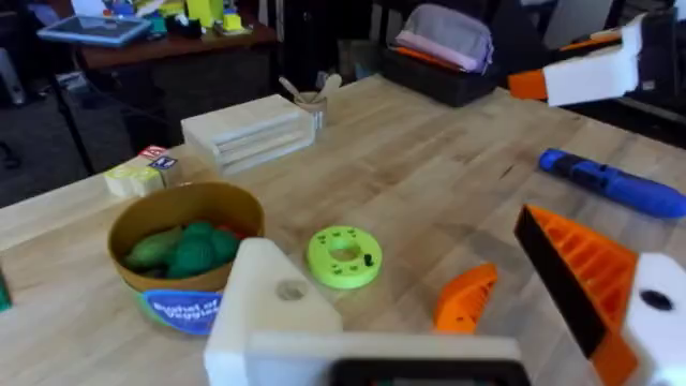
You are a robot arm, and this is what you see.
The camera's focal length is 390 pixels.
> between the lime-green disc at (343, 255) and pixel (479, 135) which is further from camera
pixel (479, 135)
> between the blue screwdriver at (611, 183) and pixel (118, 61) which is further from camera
pixel (118, 61)
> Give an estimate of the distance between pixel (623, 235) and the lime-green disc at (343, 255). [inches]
15.4 inches
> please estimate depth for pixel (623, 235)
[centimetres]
53.7 centimetres
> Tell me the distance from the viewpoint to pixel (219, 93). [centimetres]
259.6 centimetres
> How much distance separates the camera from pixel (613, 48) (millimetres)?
320 millimetres
